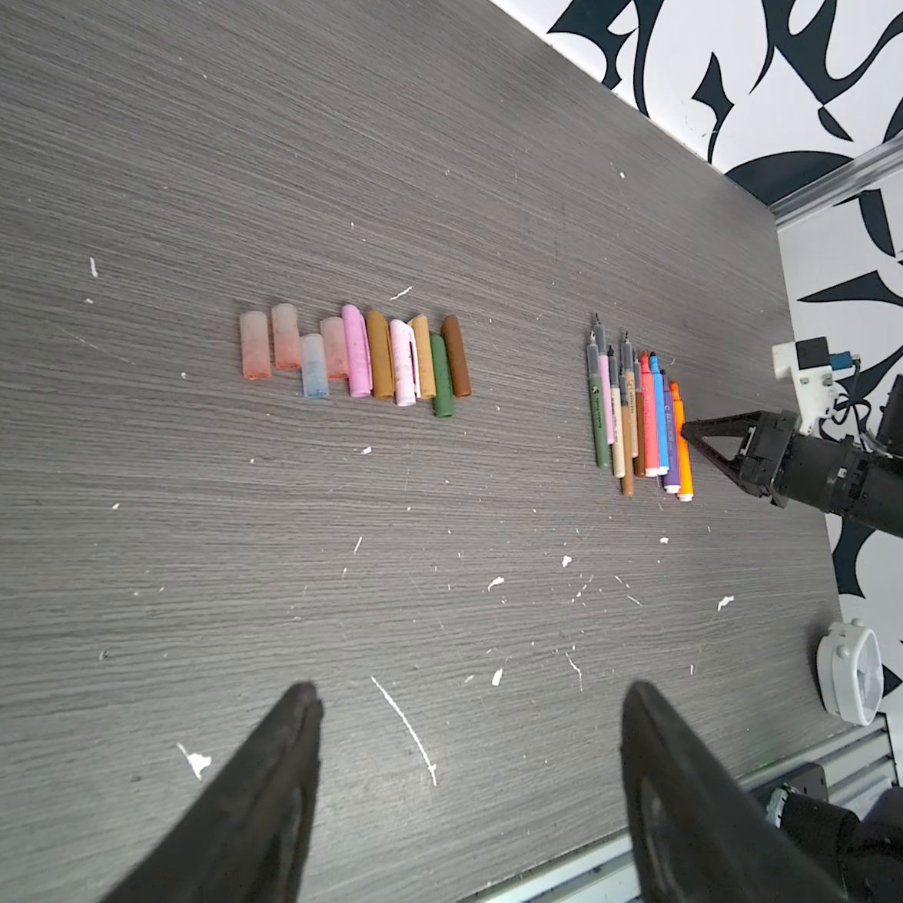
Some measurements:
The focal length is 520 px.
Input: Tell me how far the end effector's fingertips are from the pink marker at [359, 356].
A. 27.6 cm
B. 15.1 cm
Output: A
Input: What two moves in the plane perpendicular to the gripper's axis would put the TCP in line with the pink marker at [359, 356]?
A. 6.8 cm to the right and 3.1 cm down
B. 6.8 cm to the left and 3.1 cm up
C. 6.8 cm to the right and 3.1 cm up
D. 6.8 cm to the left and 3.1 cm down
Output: D
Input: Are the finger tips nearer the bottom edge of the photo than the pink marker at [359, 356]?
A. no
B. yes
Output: B
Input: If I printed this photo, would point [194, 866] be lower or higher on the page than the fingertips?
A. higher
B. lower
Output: B
